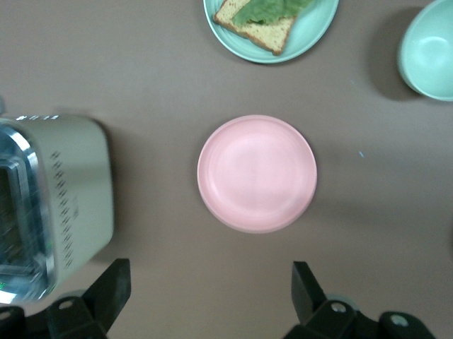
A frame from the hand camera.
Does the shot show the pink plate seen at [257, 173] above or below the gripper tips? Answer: Above
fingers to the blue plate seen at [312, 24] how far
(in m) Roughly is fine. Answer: 0.40 m
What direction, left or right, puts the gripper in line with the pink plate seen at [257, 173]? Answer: Right
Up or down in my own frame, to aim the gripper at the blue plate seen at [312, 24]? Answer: Up
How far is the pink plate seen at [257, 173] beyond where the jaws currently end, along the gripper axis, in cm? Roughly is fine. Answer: 32 cm
